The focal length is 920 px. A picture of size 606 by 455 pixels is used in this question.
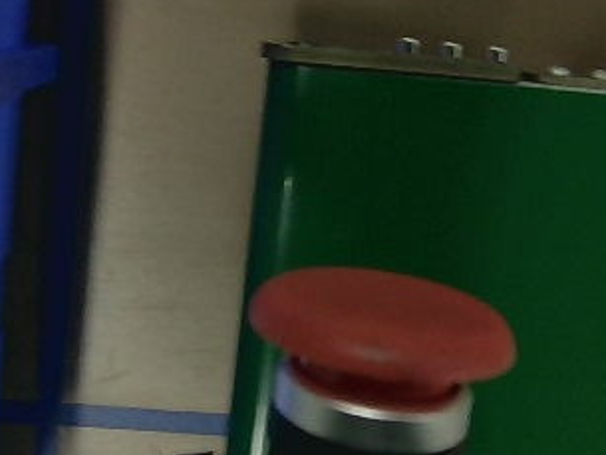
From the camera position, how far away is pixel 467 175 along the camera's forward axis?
0.303 m

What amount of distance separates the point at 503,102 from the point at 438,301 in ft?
0.529

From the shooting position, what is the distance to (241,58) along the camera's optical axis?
357mm

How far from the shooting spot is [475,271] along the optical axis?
311 millimetres

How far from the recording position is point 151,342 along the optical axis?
15.20 inches

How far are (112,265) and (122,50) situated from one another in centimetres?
8.8

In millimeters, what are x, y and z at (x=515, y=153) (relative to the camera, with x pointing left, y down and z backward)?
(-69, -24, -302)

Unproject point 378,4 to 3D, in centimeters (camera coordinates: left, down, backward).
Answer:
(-2.9, -8.6, -35.5)

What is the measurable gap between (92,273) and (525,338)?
173mm

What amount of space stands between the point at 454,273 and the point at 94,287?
0.501 ft

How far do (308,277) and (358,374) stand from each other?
0.024 metres

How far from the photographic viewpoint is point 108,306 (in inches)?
15.01

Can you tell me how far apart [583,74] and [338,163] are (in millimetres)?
126

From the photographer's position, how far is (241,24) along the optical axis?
354 millimetres

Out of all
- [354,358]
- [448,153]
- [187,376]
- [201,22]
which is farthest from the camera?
[187,376]

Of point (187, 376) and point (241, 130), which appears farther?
point (187, 376)

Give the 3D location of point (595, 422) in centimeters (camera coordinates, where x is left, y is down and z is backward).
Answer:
(-10.1, 6.7, -32.6)

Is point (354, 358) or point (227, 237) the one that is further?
point (227, 237)

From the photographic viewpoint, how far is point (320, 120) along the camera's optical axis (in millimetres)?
295

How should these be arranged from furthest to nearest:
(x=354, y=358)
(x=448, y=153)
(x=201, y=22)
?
(x=201, y=22), (x=448, y=153), (x=354, y=358)

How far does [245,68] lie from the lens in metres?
0.359

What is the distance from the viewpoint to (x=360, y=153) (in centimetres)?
29.9

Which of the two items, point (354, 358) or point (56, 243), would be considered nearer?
point (354, 358)
